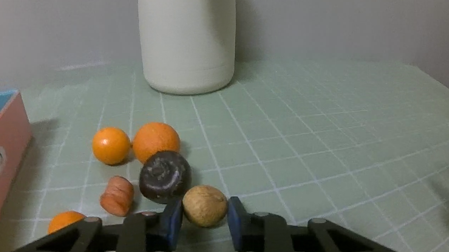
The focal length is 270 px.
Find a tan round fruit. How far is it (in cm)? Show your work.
Pixel: (205, 210)
Opposite edges: (205, 184), (205, 227)
Span in pixels = 227 − 184 = 43 px
Physical span ≈ 2.4 cm
Depth = focal length × physical span / span in pixels = 270 × 2.4 / 43 = 15.1 cm
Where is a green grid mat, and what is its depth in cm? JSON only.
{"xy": [318, 148], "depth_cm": 23.9}
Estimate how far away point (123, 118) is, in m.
0.29
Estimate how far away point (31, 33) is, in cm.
37.4
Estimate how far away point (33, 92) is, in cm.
37.9
